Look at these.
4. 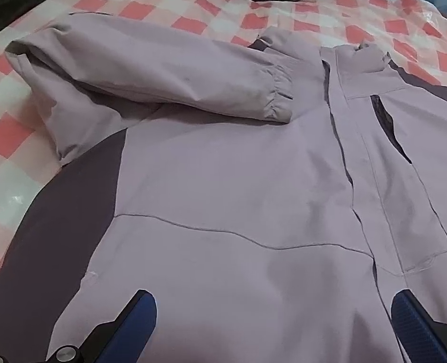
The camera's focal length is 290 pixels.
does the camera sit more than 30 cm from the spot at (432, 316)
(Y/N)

N.

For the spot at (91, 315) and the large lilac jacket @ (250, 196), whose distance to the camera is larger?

The large lilac jacket @ (250, 196).

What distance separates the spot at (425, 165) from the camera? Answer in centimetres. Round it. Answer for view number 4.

23 cm.

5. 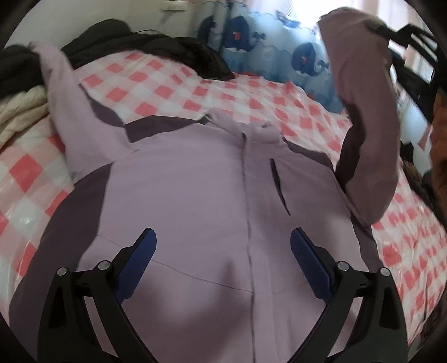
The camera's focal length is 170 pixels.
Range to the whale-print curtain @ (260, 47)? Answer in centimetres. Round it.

70 cm.

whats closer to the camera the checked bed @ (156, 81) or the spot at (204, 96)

The checked bed @ (156, 81).

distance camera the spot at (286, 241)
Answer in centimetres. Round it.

21 cm.

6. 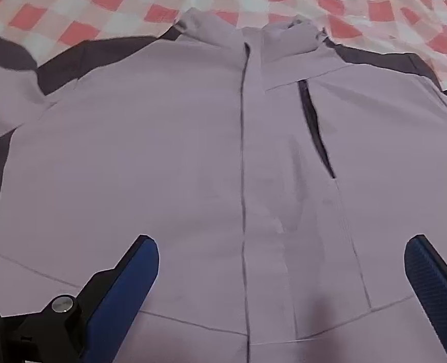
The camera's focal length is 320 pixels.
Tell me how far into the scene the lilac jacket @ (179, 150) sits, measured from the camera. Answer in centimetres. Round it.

25 cm.

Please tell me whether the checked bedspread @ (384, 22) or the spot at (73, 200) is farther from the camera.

The checked bedspread @ (384, 22).

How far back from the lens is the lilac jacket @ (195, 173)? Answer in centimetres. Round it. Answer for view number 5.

27 cm.

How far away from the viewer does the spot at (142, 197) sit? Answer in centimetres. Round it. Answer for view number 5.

21 cm.

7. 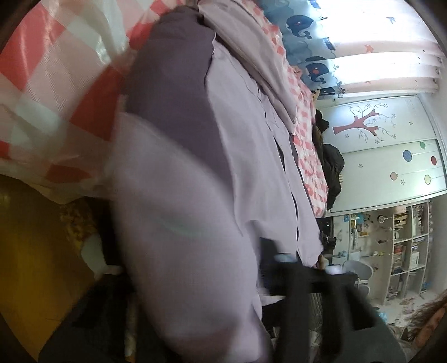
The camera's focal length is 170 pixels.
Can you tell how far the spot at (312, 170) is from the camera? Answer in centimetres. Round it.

103 cm.

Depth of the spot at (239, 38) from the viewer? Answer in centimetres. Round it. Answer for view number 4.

49 cm.

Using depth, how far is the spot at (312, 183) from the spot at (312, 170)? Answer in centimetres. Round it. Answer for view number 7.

12 cm.

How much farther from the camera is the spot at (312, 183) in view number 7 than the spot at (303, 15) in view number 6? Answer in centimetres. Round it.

47 cm.

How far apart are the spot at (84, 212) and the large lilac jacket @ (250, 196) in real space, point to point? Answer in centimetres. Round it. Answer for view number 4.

12 cm.

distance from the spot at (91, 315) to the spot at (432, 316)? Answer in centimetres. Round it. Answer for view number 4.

20 cm.

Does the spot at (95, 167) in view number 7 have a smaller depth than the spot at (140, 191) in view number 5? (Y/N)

Y.

